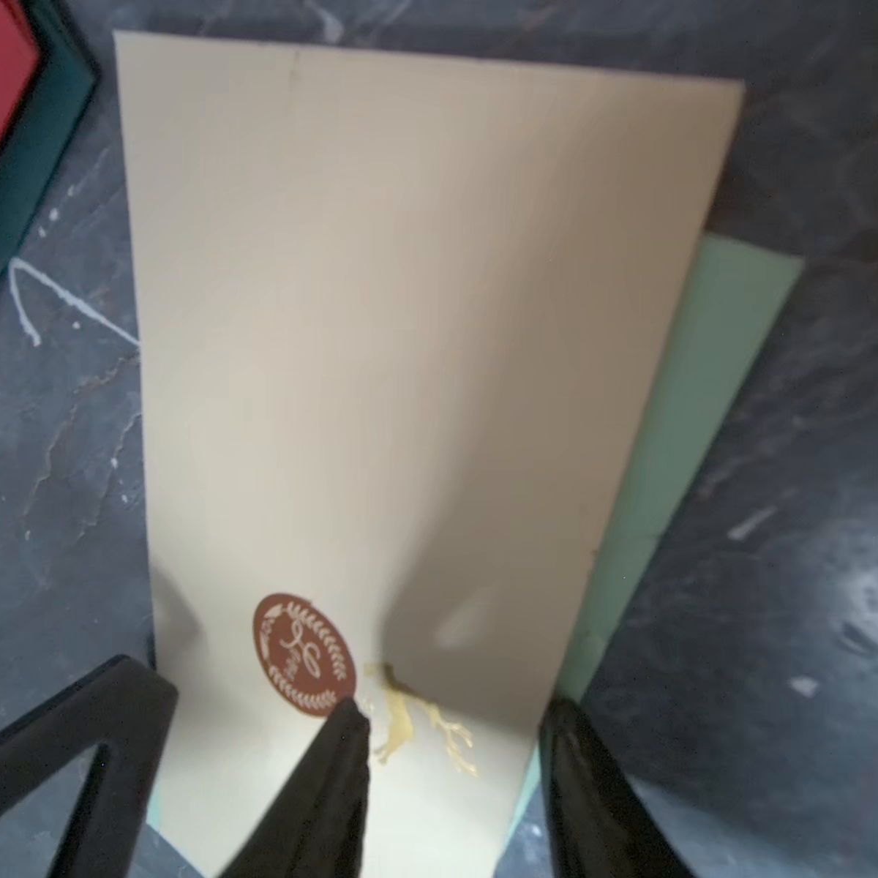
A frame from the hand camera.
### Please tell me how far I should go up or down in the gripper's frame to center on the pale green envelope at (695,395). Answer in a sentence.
Offset is 6.1 cm up.

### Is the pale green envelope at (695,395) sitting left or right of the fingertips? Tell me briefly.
From what I can see, right.

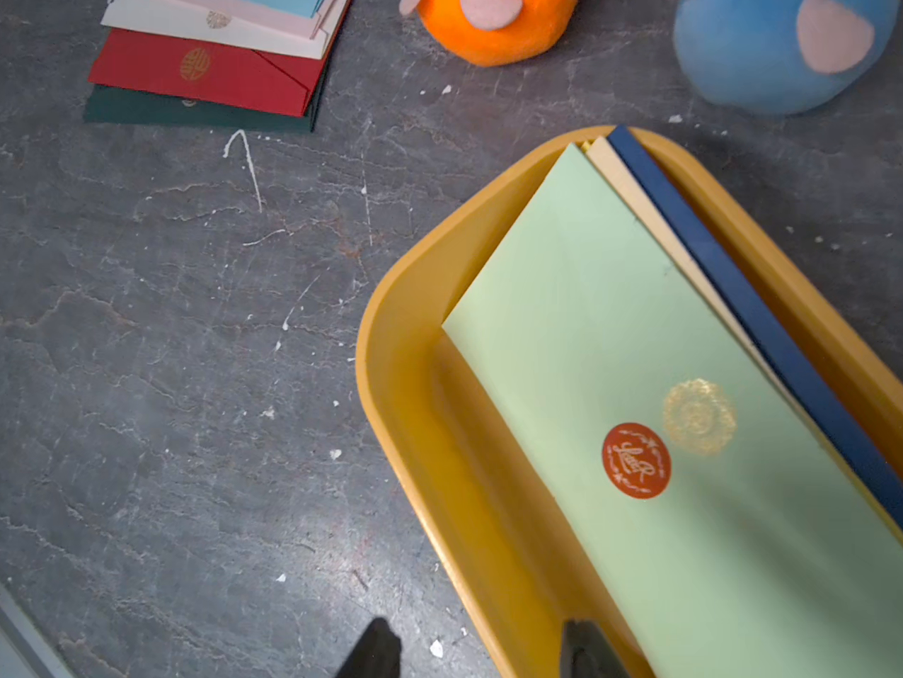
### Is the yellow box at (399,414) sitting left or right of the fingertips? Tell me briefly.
From what I can see, left.

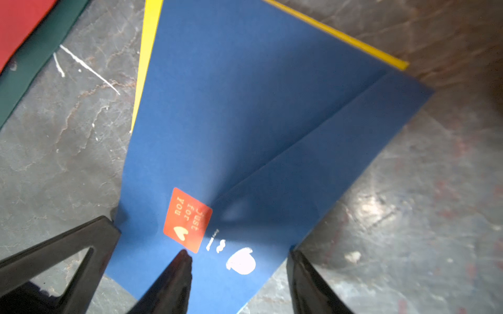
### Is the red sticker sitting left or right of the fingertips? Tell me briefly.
From what I can see, left.

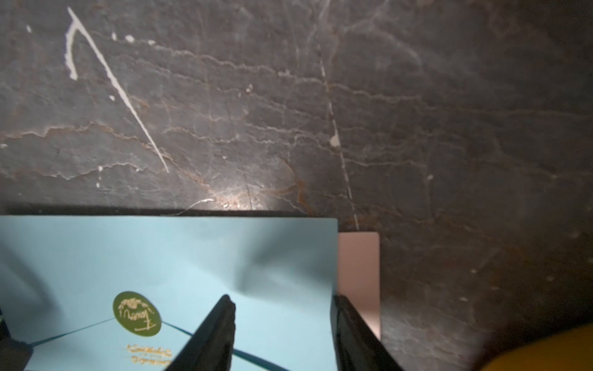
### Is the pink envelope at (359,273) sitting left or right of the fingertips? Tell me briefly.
From what I can see, right.

